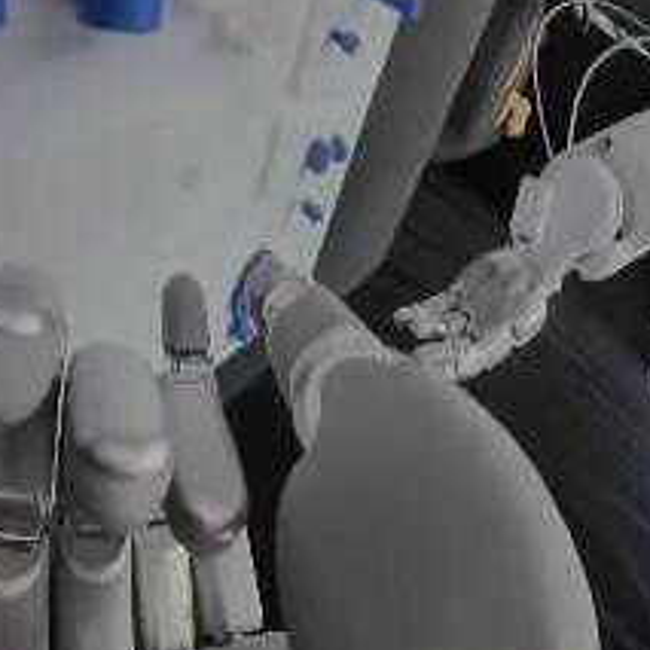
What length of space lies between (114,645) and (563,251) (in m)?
0.447

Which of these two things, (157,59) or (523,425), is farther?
(523,425)

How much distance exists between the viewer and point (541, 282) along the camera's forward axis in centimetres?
39.8

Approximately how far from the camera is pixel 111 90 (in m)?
0.155

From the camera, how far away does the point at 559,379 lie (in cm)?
174.4

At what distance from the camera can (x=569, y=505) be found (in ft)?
4.044

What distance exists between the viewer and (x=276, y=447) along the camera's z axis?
95.6 cm

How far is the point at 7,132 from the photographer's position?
0.121 meters

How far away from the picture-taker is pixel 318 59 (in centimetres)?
28.0

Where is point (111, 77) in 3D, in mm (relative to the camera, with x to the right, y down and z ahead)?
(-88, -89, 152)

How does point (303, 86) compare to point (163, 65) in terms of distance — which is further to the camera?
point (303, 86)

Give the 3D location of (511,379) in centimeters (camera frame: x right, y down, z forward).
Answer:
(73.7, 15.4, 154.4)

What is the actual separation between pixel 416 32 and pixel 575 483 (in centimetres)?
139.9

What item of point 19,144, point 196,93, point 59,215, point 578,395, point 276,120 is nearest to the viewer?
point 19,144

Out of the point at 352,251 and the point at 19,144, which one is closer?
the point at 19,144

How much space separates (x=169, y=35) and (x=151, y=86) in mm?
22

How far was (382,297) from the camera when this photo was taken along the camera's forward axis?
151.4 centimetres

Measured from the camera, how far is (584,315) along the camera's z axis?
2.453m

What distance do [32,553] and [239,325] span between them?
0.308m

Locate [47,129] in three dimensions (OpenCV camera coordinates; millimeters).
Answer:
(-109, -68, 137)

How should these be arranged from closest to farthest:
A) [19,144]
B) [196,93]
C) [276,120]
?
[19,144] < [196,93] < [276,120]

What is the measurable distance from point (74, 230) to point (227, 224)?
0.131 meters

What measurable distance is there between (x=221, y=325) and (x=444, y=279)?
159.0cm
